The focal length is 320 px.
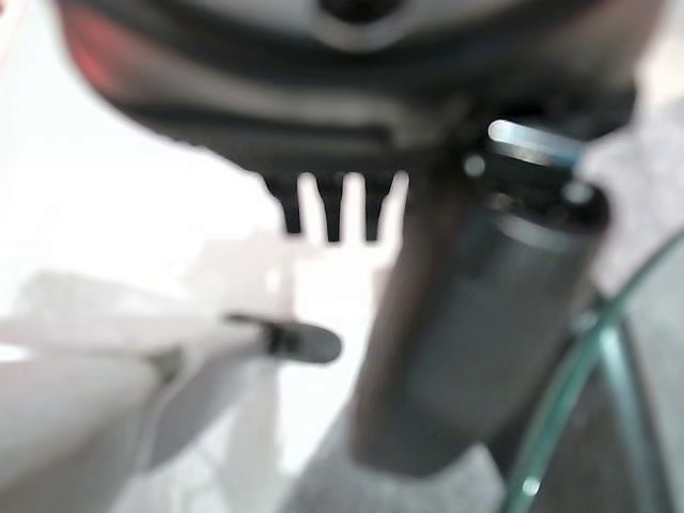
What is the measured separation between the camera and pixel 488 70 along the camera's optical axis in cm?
4.2

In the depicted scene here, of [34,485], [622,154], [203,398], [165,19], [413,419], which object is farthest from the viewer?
[622,154]

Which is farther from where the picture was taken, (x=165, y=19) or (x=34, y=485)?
(x=34, y=485)

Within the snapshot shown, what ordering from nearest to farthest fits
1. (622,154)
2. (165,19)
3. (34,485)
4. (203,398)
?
(165,19) < (34,485) < (203,398) < (622,154)

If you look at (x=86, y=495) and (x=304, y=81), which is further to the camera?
(x=86, y=495)

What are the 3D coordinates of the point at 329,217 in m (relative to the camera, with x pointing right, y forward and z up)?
(-0.012, 0.144, 0.023)

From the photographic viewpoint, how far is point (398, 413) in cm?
6.9

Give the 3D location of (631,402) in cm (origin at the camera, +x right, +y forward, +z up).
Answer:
(9.4, 11.1, -4.6)

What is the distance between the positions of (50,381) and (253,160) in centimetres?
13.4

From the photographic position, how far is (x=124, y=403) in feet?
0.463

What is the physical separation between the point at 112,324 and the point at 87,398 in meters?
0.135

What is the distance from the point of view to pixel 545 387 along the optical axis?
0.133 metres

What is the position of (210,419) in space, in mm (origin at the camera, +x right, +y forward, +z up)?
(-102, 223, -104)

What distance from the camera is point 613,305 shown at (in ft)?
0.414

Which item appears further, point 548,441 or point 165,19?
point 548,441

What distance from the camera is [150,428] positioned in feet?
0.508

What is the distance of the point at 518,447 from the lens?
14.2cm

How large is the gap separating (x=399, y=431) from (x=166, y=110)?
0.074m

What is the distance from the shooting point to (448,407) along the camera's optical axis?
62 millimetres

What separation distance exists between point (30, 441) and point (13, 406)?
0.057 feet

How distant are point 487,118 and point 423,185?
0.69 inches

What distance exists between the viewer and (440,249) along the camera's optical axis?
2.04 inches
